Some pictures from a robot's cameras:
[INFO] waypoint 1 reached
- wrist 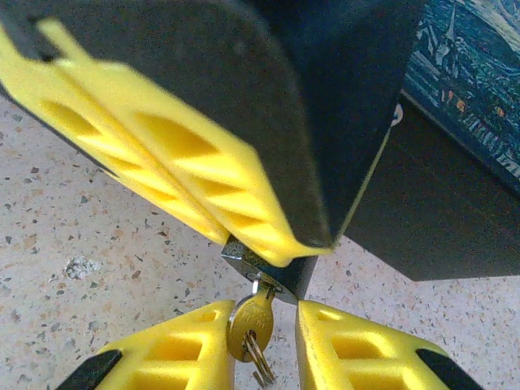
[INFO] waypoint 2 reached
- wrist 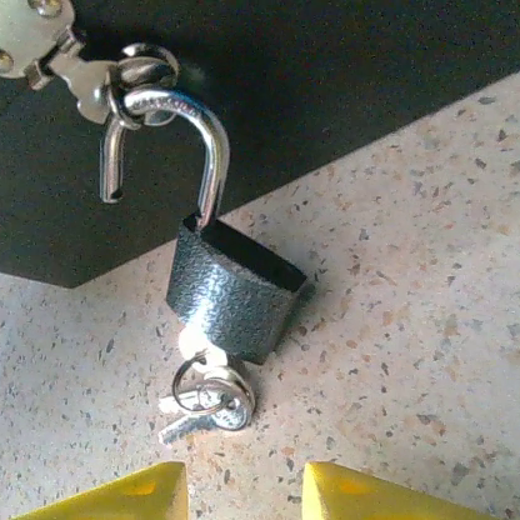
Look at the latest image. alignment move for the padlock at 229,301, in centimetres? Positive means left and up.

(0.4, 2.4)

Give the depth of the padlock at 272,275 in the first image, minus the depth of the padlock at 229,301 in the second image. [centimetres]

-3.0

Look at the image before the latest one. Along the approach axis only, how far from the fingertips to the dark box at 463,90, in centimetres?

4.0

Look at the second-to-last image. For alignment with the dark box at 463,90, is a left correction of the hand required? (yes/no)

no

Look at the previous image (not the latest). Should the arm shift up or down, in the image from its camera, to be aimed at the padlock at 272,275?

up

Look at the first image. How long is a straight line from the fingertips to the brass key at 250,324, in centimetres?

1.2

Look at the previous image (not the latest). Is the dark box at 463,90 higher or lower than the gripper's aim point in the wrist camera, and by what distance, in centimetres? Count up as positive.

5.8

